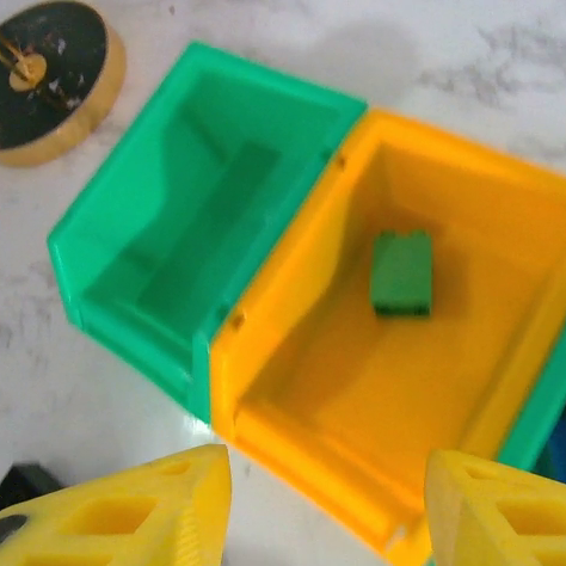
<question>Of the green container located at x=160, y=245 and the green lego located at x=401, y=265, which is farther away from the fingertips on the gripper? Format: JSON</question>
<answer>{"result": "green container"}</answer>
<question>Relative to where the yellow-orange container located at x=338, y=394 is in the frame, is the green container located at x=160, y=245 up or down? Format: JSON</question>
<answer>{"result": "up"}</answer>
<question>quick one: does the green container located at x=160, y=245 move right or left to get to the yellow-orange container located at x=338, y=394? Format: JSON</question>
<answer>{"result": "right"}</answer>
